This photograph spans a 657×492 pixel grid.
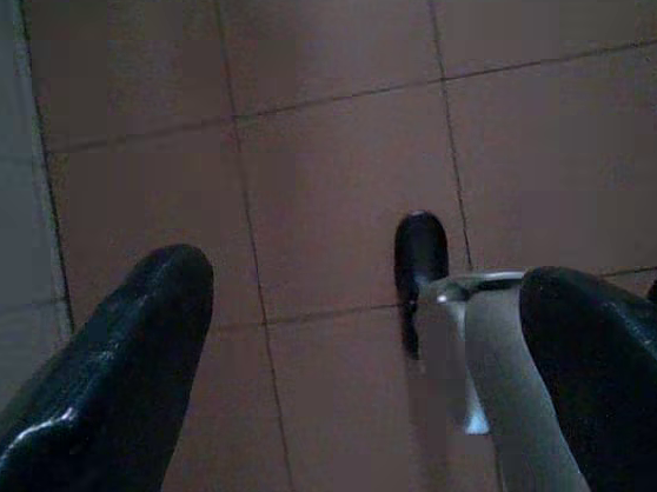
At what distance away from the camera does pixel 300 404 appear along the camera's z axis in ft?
2.287

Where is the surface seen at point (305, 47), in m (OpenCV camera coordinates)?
(-0.031, -0.274, 0.662)

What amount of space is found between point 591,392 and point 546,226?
0.602 meters

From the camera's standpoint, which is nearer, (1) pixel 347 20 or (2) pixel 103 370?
(2) pixel 103 370

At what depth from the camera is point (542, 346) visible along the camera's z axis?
9.2 centimetres

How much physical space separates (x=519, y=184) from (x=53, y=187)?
666 millimetres

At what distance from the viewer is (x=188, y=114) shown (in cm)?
68.8

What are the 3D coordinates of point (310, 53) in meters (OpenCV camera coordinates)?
(-0.025, -0.266, 0.661)

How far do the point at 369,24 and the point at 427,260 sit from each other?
333 mm

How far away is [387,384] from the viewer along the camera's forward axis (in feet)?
2.221

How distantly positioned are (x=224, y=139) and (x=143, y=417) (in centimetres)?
65.4

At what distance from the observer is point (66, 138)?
710 millimetres

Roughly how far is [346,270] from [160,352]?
59.6 cm

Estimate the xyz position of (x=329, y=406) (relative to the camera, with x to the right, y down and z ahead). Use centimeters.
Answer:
(0.1, 23.2, 68.9)

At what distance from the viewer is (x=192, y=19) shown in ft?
2.226

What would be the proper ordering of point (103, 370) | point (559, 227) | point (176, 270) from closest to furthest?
point (103, 370)
point (176, 270)
point (559, 227)

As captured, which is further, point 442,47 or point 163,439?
point 442,47

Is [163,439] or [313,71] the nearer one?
[163,439]

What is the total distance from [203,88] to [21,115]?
0.807 ft

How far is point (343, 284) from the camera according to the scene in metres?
0.663

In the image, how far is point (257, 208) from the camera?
2.238 feet

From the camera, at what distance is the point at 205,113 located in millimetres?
685

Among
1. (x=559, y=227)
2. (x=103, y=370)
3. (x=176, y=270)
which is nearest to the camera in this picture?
(x=103, y=370)
